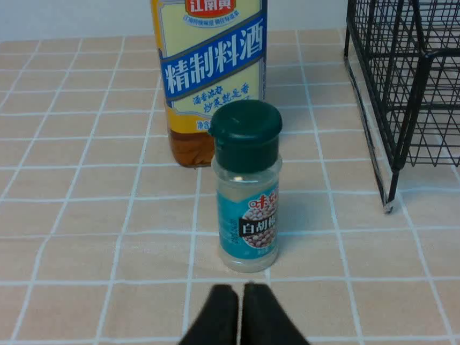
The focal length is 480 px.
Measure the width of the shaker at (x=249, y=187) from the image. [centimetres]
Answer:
approximately 3.3 cm
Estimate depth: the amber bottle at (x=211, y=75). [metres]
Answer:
approximately 0.331 m
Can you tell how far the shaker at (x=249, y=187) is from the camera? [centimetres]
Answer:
approximately 25.3 cm
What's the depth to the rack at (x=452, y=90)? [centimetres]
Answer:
approximately 45.1 cm
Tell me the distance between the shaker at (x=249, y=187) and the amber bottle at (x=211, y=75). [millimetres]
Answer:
approximately 113 mm
